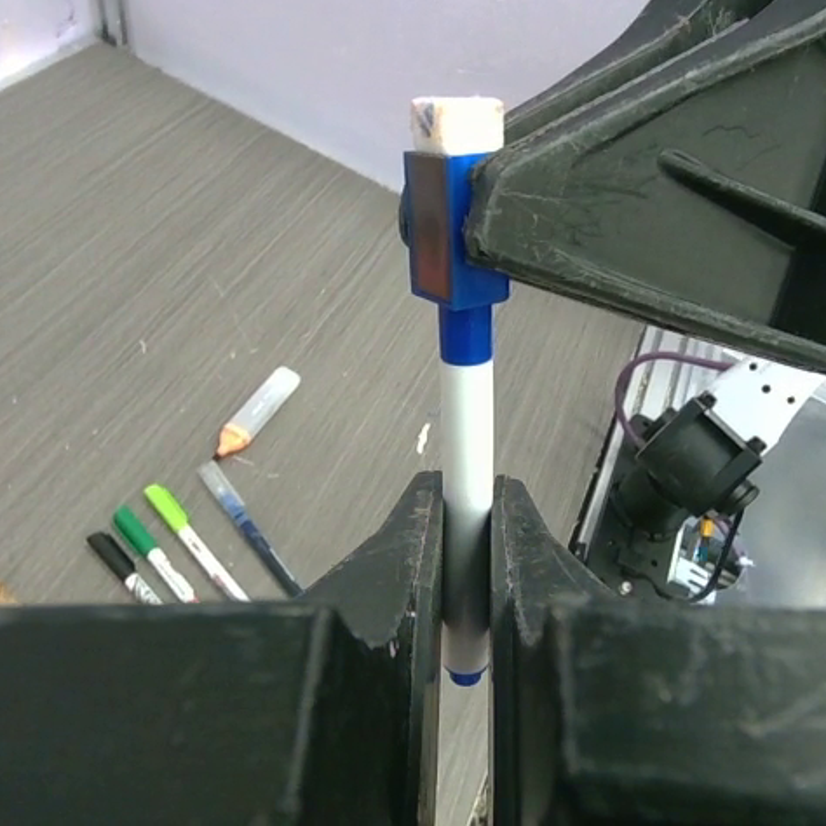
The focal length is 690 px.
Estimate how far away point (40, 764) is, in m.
0.03
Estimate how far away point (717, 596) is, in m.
0.59
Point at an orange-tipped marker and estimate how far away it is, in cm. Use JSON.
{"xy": [267, 399], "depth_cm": 56.1}
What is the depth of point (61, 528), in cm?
47.1
